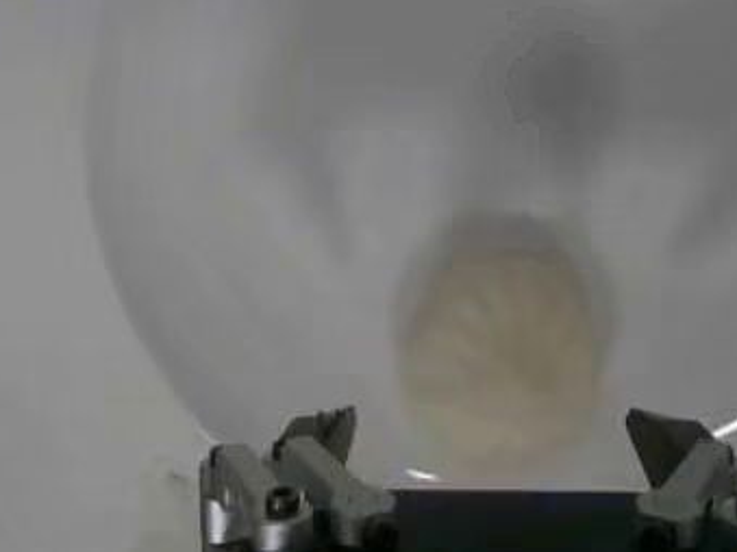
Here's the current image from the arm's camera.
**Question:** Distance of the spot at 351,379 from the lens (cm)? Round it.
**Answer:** 29

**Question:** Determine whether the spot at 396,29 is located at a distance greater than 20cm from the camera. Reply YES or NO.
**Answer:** YES.

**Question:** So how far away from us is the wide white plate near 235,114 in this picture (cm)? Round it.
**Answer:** 28

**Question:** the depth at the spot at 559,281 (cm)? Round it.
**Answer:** 28

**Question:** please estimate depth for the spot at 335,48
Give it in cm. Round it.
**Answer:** 27

